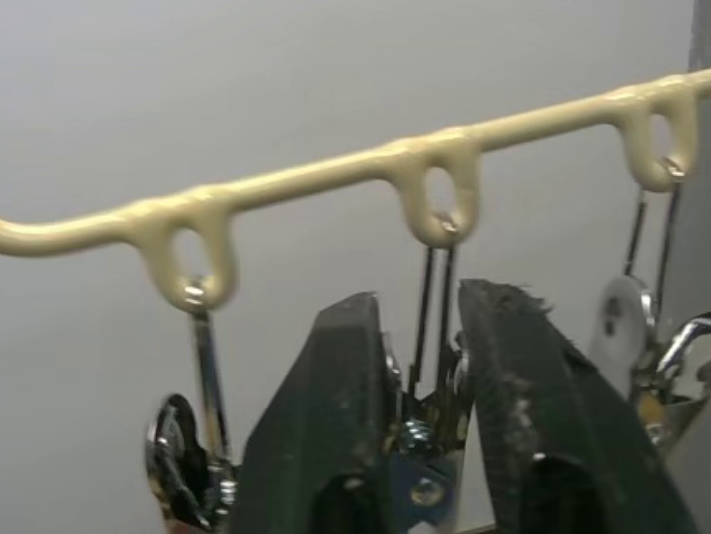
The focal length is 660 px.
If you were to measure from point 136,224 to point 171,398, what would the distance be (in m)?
0.039

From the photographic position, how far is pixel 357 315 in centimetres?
9.7

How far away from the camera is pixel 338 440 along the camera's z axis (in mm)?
71

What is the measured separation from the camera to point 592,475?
0.211 feet

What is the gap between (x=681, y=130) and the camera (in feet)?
0.448

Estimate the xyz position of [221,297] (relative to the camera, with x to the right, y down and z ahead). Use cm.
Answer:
(-2.4, 0.5, 11.5)

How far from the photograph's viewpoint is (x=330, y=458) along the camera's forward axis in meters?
0.069

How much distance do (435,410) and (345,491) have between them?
48mm

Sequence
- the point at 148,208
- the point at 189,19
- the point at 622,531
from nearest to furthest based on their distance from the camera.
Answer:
the point at 622,531 → the point at 148,208 → the point at 189,19

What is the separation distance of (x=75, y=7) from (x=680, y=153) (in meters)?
0.690

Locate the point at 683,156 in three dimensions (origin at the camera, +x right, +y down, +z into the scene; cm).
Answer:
(7.4, -2.5, 14.2)

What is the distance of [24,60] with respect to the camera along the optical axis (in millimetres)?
683

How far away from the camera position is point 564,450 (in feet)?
0.218

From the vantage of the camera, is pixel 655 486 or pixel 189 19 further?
pixel 189 19

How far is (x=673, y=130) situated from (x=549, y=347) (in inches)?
3.23

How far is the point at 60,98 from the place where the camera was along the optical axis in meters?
0.701

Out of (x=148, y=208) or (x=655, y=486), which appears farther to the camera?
(x=148, y=208)

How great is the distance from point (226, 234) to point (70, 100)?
2.231 feet

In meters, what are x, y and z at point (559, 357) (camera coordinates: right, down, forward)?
(0.025, 0.011, 0.078)

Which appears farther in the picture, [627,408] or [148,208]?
[148,208]

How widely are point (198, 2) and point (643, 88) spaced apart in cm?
65.8

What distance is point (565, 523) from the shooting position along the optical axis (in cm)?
6.6

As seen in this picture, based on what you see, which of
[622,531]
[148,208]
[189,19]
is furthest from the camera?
[189,19]
